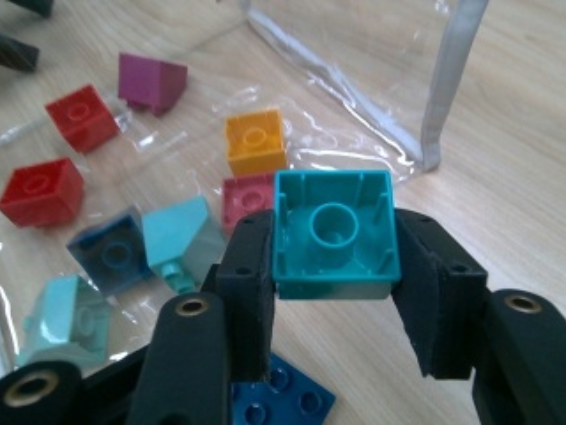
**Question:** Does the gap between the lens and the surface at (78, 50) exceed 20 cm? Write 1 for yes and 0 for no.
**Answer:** 1

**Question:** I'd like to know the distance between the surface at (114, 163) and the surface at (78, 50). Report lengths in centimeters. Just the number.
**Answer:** 13.7

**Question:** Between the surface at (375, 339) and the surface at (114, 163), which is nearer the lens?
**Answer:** surface at (375, 339)

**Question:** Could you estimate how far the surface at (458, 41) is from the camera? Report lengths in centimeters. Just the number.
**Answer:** 13.9

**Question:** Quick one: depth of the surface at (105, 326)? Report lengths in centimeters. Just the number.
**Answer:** 18.9

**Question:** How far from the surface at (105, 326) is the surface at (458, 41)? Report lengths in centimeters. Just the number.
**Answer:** 19.8

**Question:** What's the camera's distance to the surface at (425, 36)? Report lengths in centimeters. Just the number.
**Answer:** 27.5

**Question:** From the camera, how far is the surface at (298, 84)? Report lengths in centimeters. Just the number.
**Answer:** 26.4

